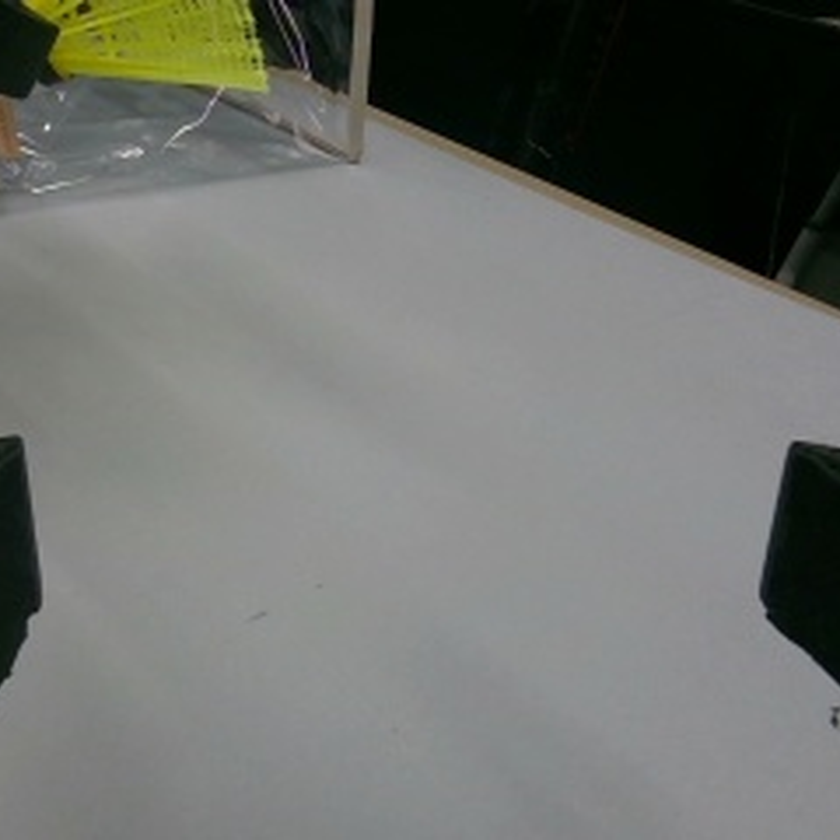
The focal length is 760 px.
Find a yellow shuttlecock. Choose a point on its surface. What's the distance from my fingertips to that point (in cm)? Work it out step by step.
Where the fingertips would meet: at (394, 463), depth ≈ 11.2 cm
Yellow shuttlecock: at (183, 43), depth ≈ 20.6 cm
Ahead = object depth − fingertip depth = 20.6 − 11.2 = 9.4 cm
Right of the fingertips ≈ -5.0 cm
Down from the fingertips ≈ -10.9 cm
Distance = √(ahead² + right² + down²) = √(9.4² + (-5.0)² + (-10.9)²) = 15.2 cm
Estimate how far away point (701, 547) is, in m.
0.235
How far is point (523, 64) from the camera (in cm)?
183.3
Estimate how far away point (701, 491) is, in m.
0.259
